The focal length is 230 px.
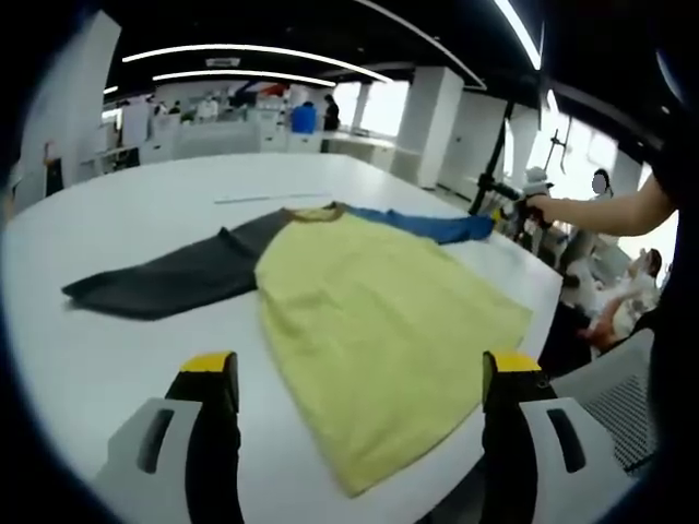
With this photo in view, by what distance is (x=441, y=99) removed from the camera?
337.9cm

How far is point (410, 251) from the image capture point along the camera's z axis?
15.67 inches

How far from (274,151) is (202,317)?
7.654ft

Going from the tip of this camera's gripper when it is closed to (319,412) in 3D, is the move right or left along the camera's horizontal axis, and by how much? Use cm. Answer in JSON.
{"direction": "left", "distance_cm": 2.8}

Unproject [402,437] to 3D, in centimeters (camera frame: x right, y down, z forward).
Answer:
(3.4, 14.3, 14.0)

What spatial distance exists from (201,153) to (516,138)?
4.891m

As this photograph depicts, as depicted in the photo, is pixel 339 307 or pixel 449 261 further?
pixel 449 261

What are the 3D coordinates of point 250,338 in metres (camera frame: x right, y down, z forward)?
(-0.102, 0.077, 0.191)

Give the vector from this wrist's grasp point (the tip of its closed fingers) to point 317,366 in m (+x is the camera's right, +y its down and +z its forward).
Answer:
(-0.034, 0.045, 0.060)

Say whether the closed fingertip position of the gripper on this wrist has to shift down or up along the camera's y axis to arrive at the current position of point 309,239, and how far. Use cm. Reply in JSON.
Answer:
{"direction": "up", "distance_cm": 7.7}

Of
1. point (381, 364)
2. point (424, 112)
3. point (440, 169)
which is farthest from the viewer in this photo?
point (440, 169)

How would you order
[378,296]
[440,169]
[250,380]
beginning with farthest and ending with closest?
[440,169] > [378,296] > [250,380]

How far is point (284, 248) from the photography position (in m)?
0.326

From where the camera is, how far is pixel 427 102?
138.50 inches

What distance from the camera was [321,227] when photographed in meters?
0.404

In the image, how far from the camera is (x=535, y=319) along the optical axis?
0.301 metres

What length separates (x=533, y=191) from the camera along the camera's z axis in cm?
41.8

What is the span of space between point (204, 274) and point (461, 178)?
16.586 ft

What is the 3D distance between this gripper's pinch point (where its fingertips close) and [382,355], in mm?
98

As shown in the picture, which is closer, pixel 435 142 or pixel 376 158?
pixel 376 158

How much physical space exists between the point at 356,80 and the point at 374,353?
6.848 meters

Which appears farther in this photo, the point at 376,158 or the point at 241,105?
the point at 241,105

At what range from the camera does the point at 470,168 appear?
418.7 cm

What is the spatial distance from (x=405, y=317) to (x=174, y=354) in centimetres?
25.1

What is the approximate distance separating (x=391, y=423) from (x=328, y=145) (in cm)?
391.9

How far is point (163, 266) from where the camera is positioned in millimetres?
227

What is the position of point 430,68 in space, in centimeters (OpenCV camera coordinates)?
(138.5, -364.8, 323.2)
